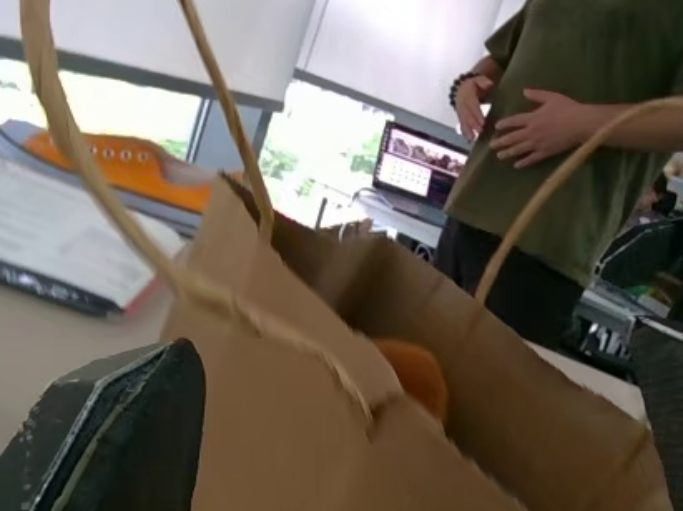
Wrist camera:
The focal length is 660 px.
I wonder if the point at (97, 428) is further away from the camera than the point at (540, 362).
no
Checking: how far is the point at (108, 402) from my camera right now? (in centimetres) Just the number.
7
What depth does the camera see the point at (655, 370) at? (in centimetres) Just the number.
9
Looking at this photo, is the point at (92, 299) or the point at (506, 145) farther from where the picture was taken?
point at (506, 145)
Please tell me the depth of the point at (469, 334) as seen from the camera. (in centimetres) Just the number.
26
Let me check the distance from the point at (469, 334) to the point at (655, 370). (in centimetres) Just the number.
17
